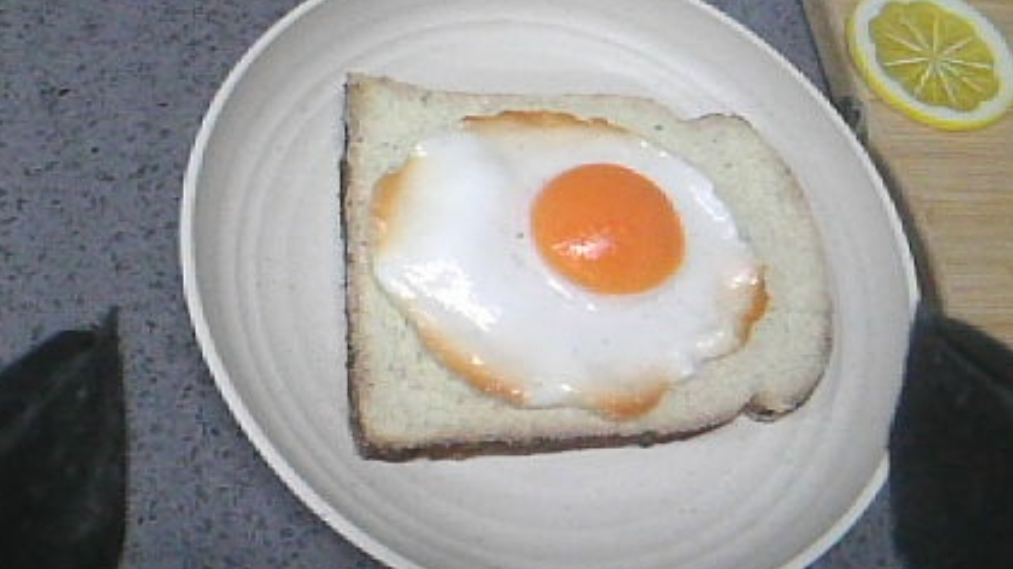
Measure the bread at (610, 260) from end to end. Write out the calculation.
True size: about 13.3 cm
Opposite edges: (349, 268), (822, 254)
Apparent size = sqrt((822 - 349)^2 + (268 - 254)^2) = 473 px
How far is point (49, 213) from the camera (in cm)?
31.1
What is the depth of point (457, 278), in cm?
29.9
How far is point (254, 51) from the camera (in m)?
0.319
